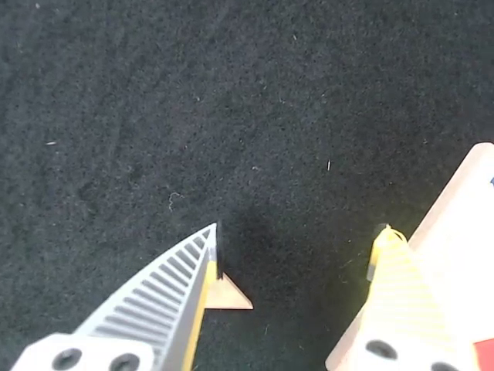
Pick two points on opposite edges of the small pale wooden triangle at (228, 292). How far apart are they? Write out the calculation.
Real size ≈ 1.3 cm
Edge pixels: (228, 309), (229, 277)
Apparent size = √((229 - 228)² + (309 - 277)²) = 32 px
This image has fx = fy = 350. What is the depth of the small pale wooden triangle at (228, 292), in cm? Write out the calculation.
Distance from the camera = focal length · real size / apparent size = 350 · 1.3 / 32 = 14.2 cm
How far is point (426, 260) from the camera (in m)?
0.155
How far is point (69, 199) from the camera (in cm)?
14.0
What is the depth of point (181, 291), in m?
0.096
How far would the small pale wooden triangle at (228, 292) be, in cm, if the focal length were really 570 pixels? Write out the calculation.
Distance from the camera = focal length · real size / apparent size = 570 · 1.3 / 32 = 23.2 cm
